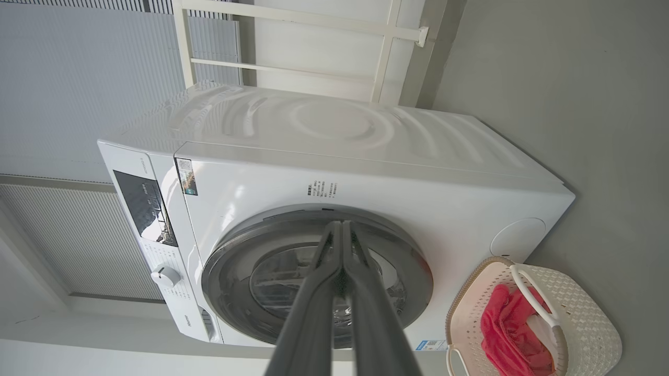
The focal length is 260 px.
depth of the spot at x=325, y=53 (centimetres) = 121
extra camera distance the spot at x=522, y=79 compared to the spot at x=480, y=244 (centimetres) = 18
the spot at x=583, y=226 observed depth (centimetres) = 48
